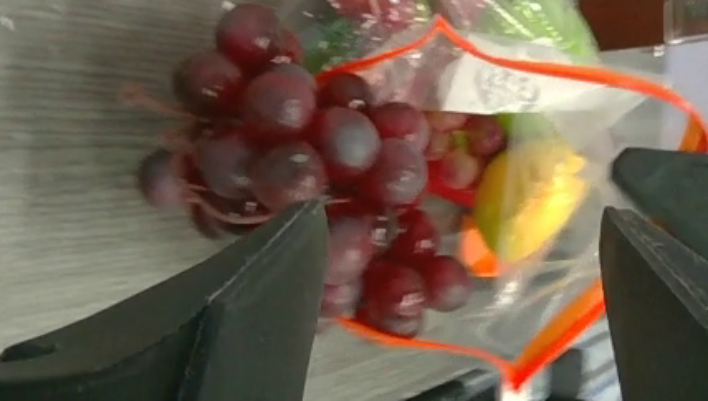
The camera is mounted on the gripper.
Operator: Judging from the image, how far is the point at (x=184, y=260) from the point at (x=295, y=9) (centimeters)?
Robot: Looks like 10.5 cm.
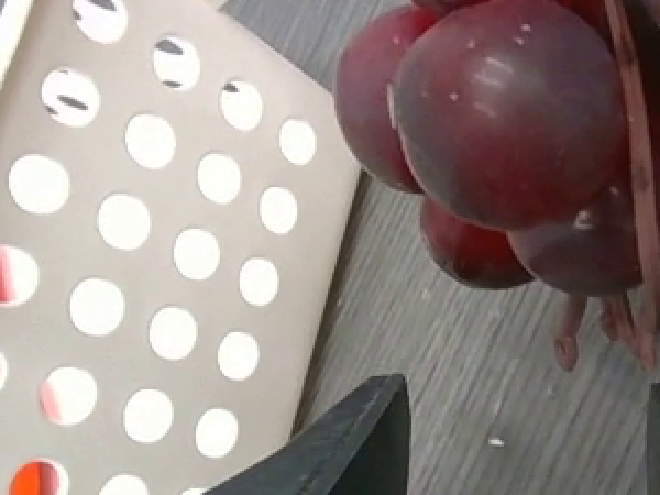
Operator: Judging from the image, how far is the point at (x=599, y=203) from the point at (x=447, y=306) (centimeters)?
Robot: Looks like 10.4 cm.
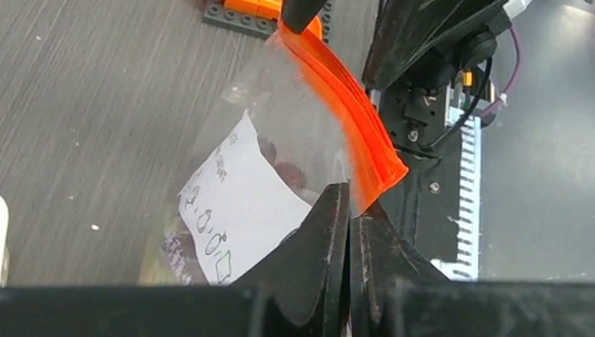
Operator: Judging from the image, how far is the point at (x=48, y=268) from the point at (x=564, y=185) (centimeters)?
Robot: Looks like 50.2 cm.
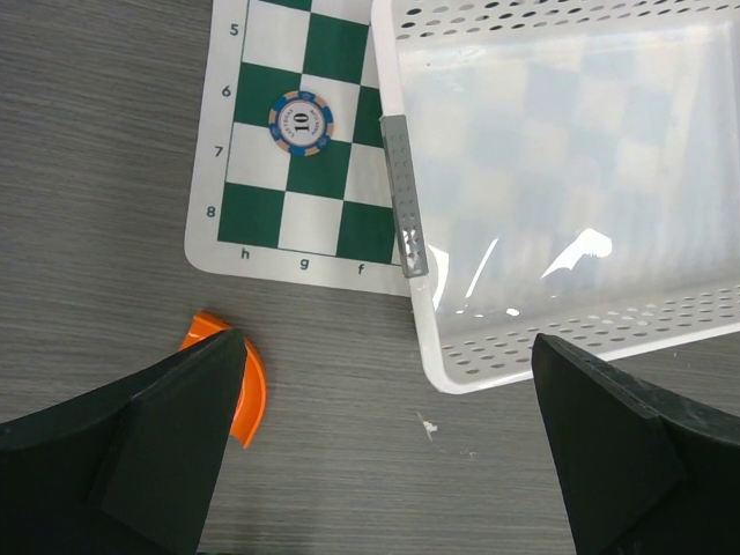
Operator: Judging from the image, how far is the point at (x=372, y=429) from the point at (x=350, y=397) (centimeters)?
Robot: Looks like 2.8 cm.
